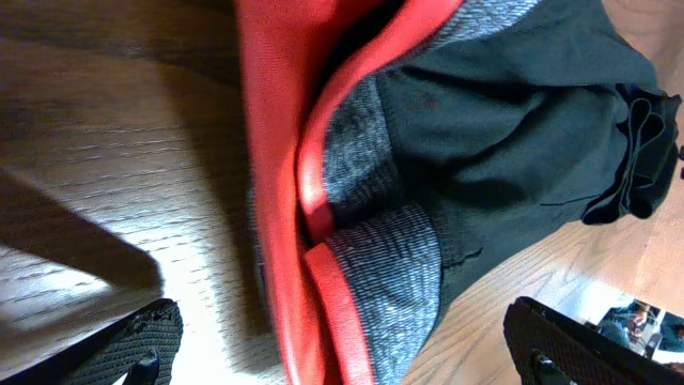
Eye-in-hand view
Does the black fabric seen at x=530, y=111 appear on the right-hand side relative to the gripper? yes
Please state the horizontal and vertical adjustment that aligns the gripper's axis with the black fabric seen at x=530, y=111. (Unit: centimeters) right 9.6 cm and up 3.2 cm
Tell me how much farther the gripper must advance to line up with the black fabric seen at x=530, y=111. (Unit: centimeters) approximately 10.6 cm
